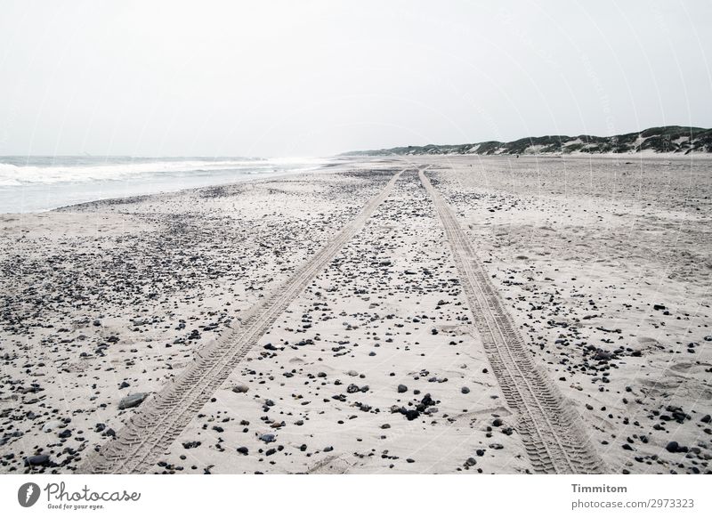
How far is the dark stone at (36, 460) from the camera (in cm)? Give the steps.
Endpoints: (25, 460), (50, 459)
Physical span: about 31.0 cm
Span in the image = sqrt((50 - 25)^2 + (460 - 459)^2) = 25 px
Focal length: about 390 px
Depth = focal length * physical span / span in the image = 390 * 31.0 / 25 = 483.6 cm
